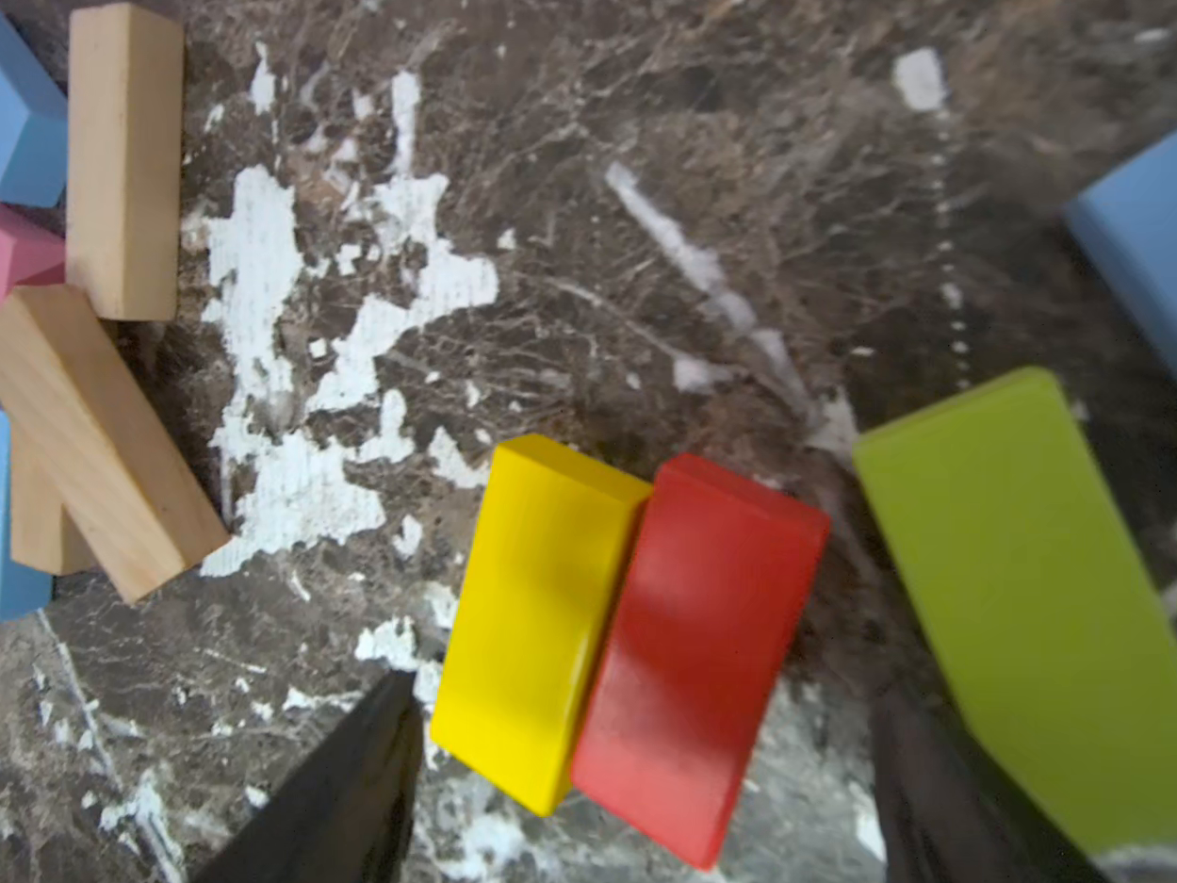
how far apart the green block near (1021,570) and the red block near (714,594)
46 mm

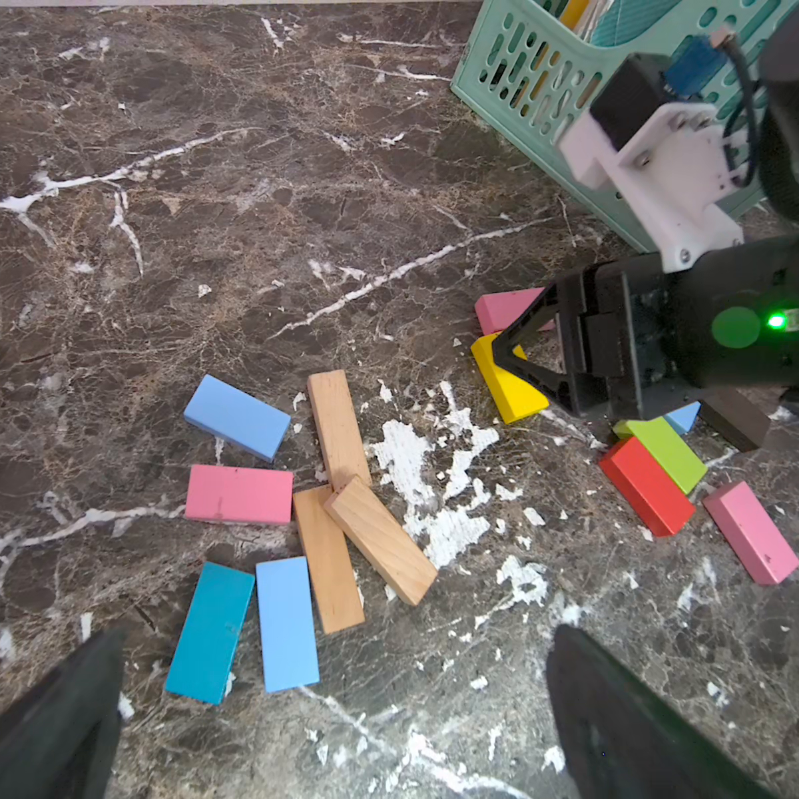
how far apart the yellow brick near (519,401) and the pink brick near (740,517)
174 mm

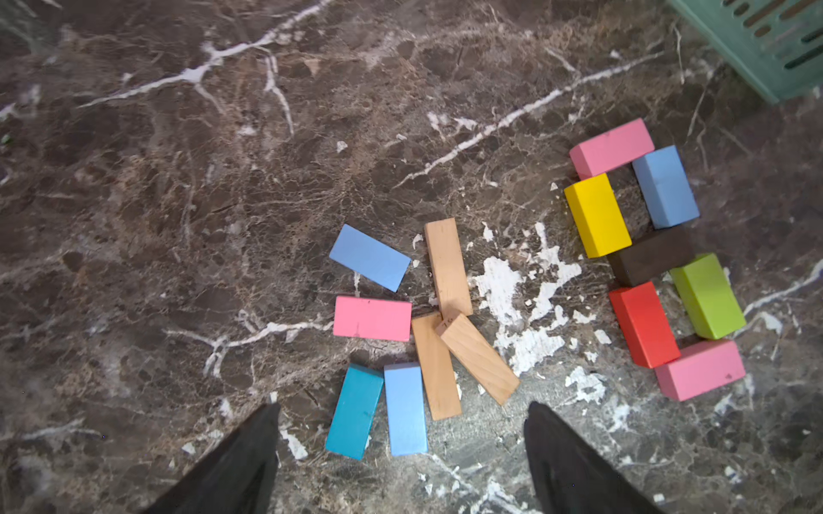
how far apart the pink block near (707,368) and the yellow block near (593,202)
155 mm

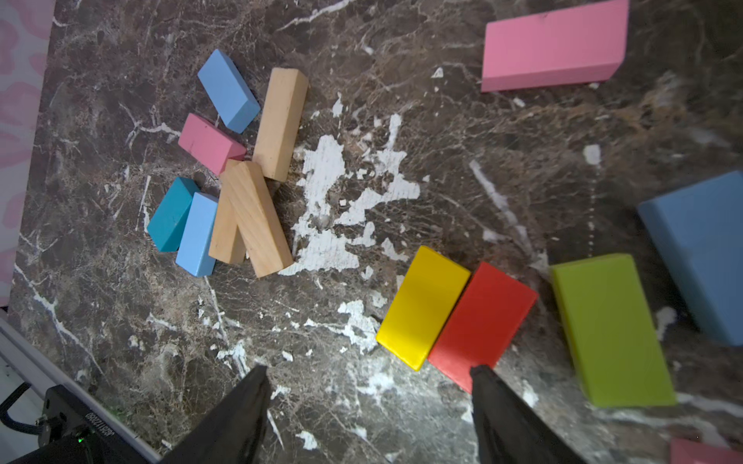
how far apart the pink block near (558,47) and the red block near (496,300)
122 mm

